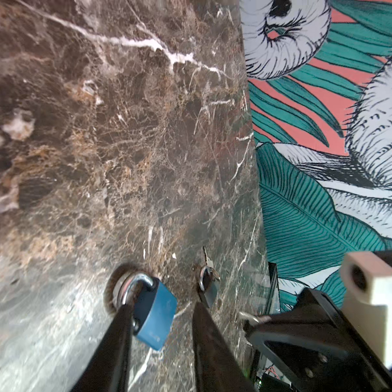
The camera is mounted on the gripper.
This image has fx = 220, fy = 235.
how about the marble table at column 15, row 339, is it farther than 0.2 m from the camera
no
